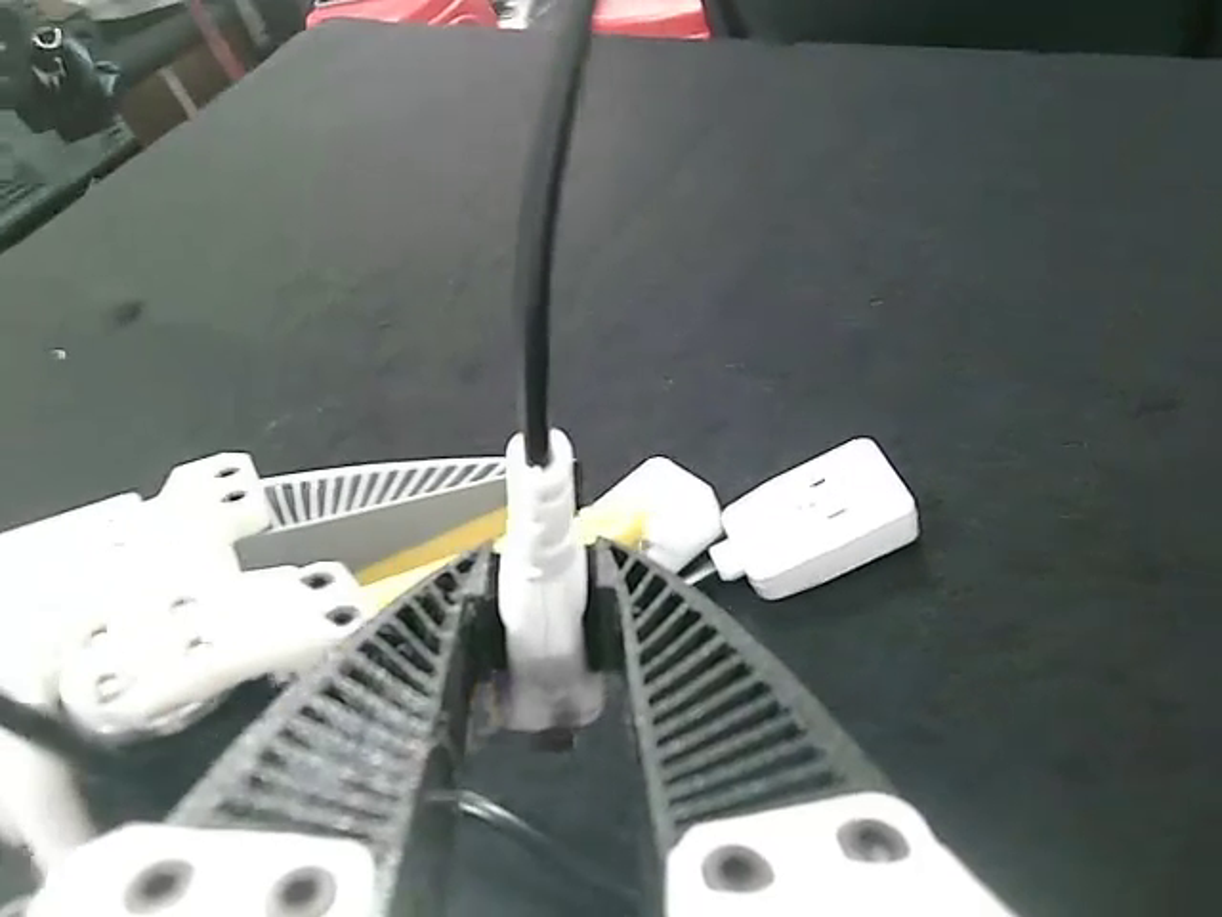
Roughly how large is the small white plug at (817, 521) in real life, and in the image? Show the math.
Real size ~ 5.8 cm
Endpoints: (718, 569), (902, 481)
Size in the image = sqrt((902 - 718)**2 + (569 - 481)**2) = 204 px
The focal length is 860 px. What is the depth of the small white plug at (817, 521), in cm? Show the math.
Distance = focal length * real size / size in the image = 860 * 5.8 / 204 = 24.5 cm
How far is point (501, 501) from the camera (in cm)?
17.2
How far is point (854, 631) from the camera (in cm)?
24.3
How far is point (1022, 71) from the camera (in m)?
0.380
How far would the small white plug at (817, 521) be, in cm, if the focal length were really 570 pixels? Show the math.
Distance = focal length * real size / size in the image = 570 * 5.8 / 204 = 16.2 cm
